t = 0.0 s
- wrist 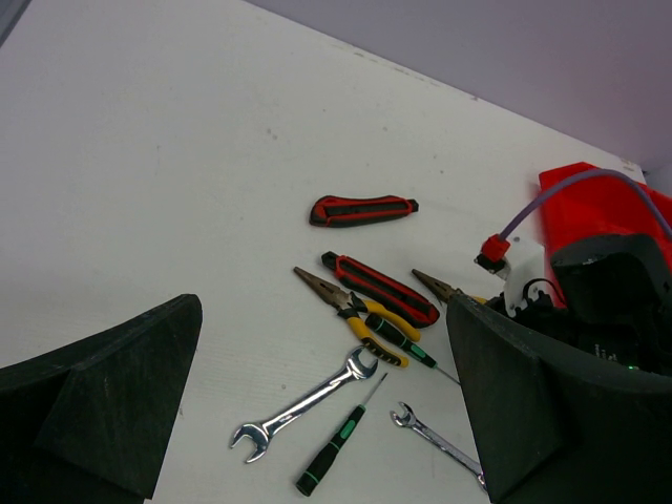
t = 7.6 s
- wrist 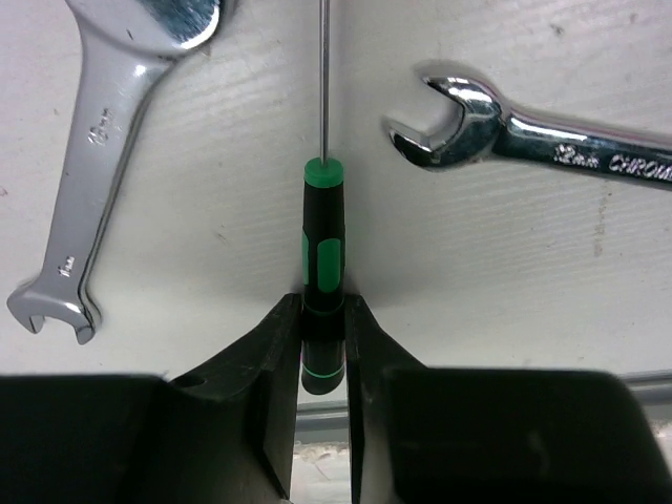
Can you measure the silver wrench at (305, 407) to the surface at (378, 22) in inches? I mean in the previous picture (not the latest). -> 22.5 inches
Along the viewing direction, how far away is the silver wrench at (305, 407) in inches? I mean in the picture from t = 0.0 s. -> 15.7 inches
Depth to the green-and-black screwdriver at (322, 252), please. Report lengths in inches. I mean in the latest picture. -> 4.7 inches
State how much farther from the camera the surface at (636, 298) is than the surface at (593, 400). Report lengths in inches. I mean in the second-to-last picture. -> 8.8 inches
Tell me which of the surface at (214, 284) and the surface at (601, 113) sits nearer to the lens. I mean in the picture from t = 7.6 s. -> The surface at (601, 113)
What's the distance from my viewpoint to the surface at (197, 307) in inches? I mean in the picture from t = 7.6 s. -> 6.2 inches
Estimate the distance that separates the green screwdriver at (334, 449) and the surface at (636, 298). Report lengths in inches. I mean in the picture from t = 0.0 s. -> 11.1 inches
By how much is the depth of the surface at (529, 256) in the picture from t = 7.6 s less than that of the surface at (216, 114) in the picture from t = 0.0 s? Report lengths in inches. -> 14.8 inches
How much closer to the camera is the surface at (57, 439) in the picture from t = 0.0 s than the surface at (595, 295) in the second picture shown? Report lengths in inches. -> 2.5 inches
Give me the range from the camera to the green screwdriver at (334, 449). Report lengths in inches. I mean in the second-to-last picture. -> 15.2 inches
